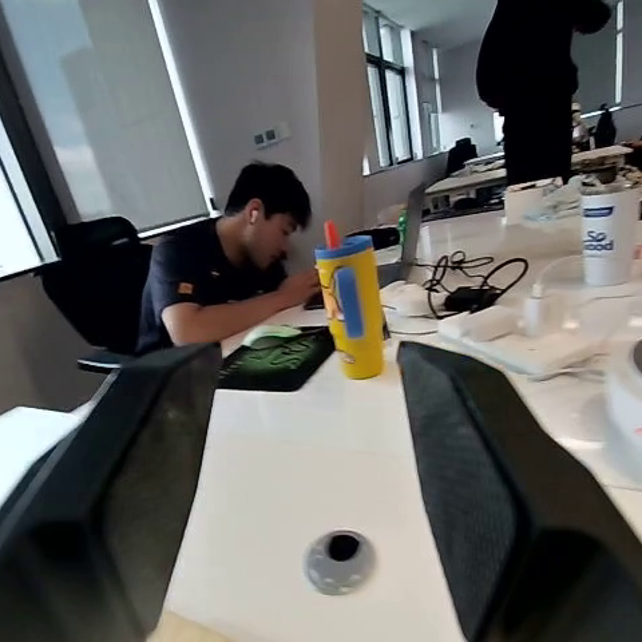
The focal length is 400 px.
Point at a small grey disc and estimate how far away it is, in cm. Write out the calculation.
Position in the image: (337, 562)
Edge pixels: (307, 578), (372, 546)
Size in the image = √((372 − 307)² + (578 − 546)²) = 72 px
True size ≈ 5.9 cm
Distance from the camera = focal length × true size ÷ size in the image = 400 × 5.9 ÷ 72 = 32.8 cm
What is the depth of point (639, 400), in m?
0.343
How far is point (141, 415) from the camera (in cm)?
6.5
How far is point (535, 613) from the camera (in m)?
0.058
